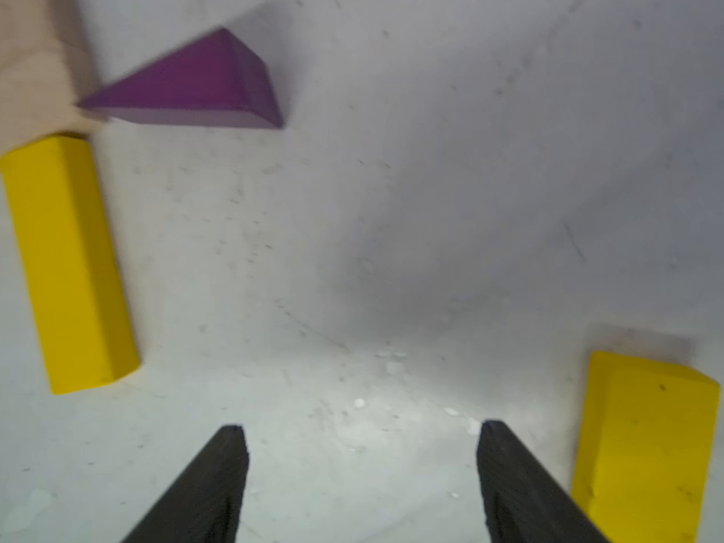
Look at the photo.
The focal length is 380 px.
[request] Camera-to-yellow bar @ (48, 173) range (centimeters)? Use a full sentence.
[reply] From the viewpoint of this photo, the yellow bar @ (48, 173) is 15.0 cm away.
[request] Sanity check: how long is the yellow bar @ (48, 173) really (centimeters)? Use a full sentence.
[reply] The longest visible dimension of the yellow bar @ (48, 173) is 9.2 cm.
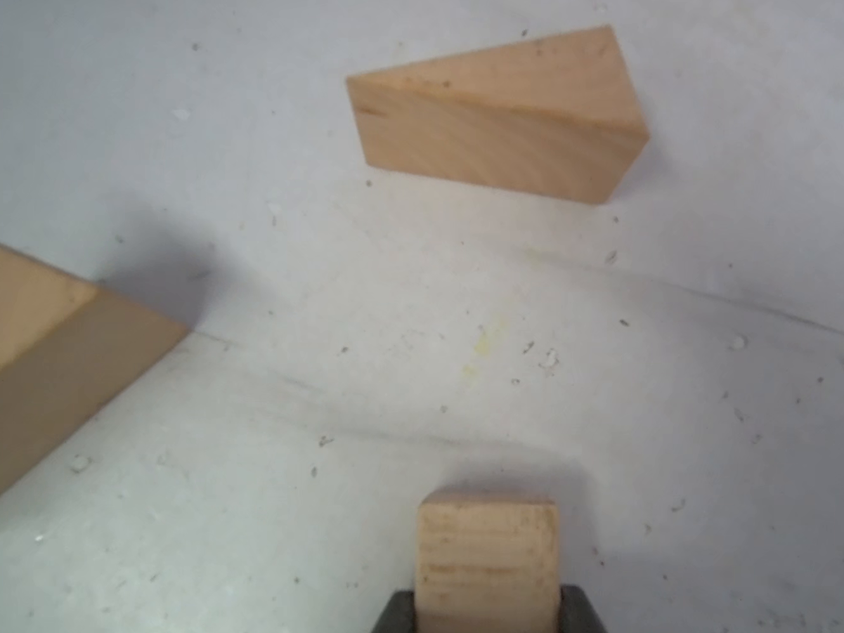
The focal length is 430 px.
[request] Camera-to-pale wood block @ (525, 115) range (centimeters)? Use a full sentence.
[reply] From the viewpoint of this photo, the pale wood block @ (525, 115) is 9.3 cm away.
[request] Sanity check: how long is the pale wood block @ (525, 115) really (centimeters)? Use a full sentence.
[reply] The longest visible dimension of the pale wood block @ (525, 115) is 6.7 cm.
